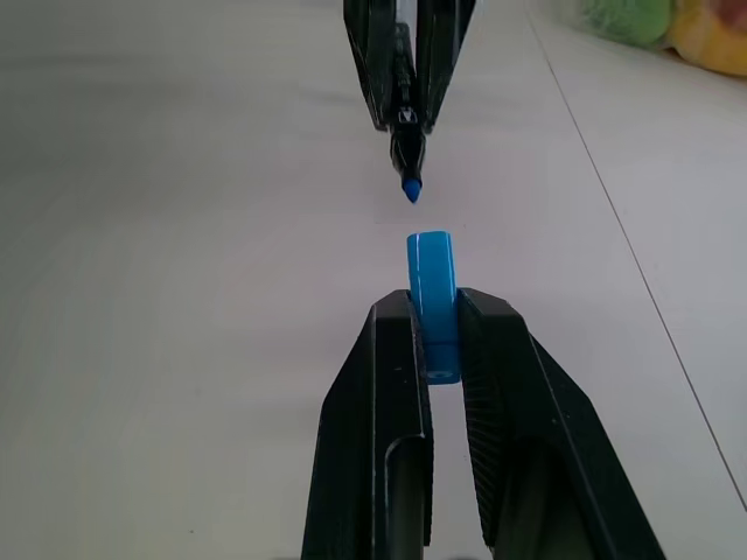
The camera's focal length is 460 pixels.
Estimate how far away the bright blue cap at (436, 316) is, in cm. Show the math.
Real size ~ 3.2 cm
Edges: (428, 232), (443, 384)
Size in pixels = sqrt((443 - 428)**2 + (384 - 232)**2) = 153 px
Depth = focal length * real size / size in pixels = 460 * 3.2 / 153 = 9.6 cm
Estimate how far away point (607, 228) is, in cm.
31.8
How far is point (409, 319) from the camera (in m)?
0.08
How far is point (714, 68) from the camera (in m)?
0.45
